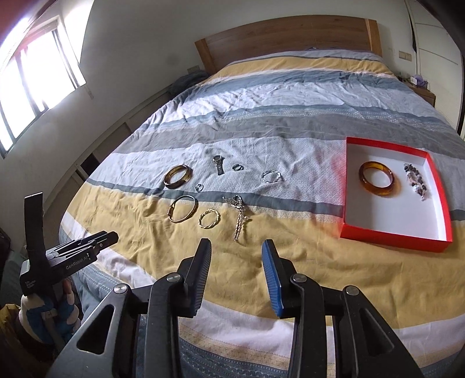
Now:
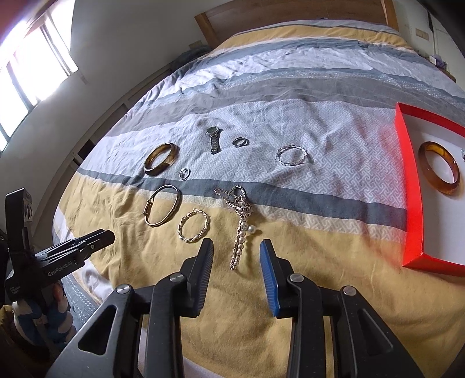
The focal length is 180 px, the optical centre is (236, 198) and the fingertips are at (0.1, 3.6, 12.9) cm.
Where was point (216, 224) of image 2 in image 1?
[224, 217]
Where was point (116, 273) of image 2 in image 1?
[147, 255]
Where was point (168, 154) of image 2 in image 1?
[184, 174]
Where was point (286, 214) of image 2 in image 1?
[266, 210]
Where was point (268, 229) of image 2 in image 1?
[255, 218]
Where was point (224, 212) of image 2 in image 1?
[229, 210]
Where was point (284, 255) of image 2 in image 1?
[265, 231]
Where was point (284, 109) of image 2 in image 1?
[268, 144]
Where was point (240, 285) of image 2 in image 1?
[240, 249]
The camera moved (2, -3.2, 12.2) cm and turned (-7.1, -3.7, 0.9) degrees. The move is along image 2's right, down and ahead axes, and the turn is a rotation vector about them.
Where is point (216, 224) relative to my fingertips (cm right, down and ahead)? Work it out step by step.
In image 1: (224, 217)
Lens distortion: small
Without the rotation = (224, 217) rotated by (7.1, 3.7, -0.9) degrees = (236, 195)
Disparity in y = 195 - 224 = -29 px
Pixels from centre = 195 - 198 = -3 px
Depth = (focal length * move down - pixels from centre * move ahead) / disparity = (180 * (-3.2) - (-3) * 12.2) / (-29) = (-576 - (-36.6)) / (-29) = -539.4 / (-29) = 18.6 cm
Right of the camera = (x - centre x) * depth / focal length = (216 - 236) * 18.6 / 180 = -2.1 cm
Down from the camera = (y - centre y) * depth / focal length = (224 - 198) * 18.6 / 180 = 2.7 cm
Offset = (right, down, depth) - fingertips = (-2.1, 2.7, 18.6) - (0.1, 3.6, 12.9) = (-2.2, -0.9, 5.7) cm
Between the fingers? no
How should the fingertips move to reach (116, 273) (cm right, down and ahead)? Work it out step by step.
In image 1: (147, 255)
Lens distortion: too large to triangulate
Depth by eye: about 19.3 cm
Right of the camera: about -16.7 cm
Down from the camera: about 10.5 cm
Offset = (right, down, depth) - fingertips = (-16.7, 10.5, 19.3) - (0.1, 3.6, 12.9) = (-16.8, 6.9, 6.4) cm
Between the fingers? no
